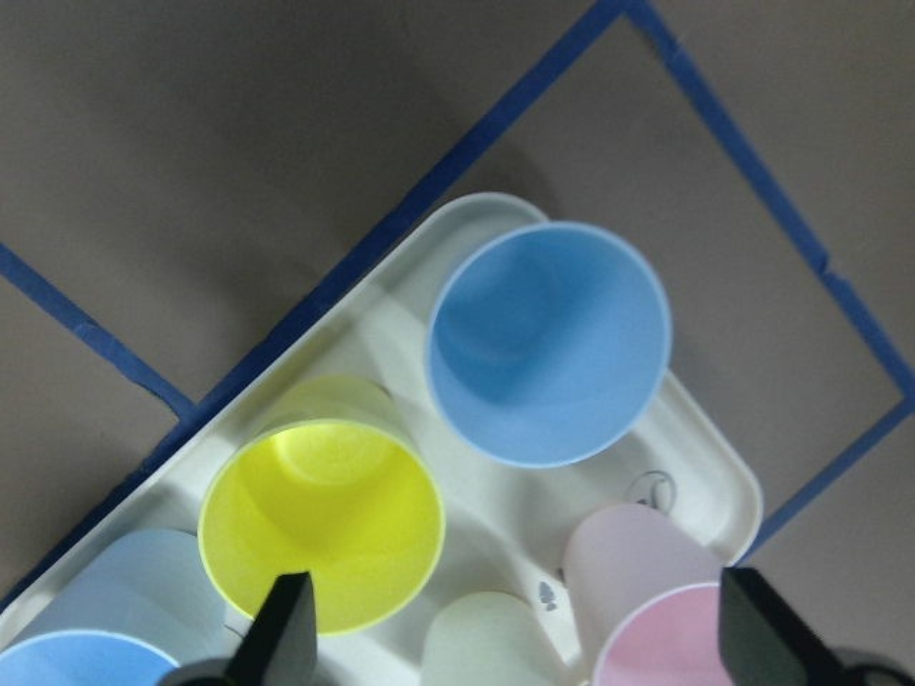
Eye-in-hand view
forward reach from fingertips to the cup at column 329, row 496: 9.7 centimeters
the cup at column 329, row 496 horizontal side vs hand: left
